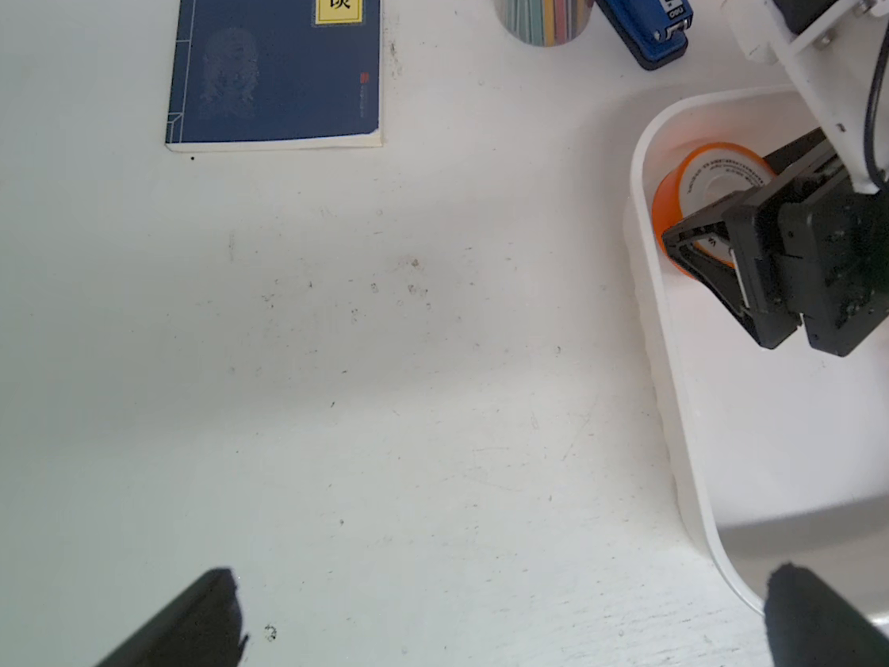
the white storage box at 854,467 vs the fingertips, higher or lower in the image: Higher.
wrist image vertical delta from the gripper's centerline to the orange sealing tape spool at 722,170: 0.4 inches up.
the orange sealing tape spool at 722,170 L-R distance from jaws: 4.5 inches right.
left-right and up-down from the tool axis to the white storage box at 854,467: 7.5 inches right and 5.2 inches down.
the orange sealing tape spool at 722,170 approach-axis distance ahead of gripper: 9.2 inches.
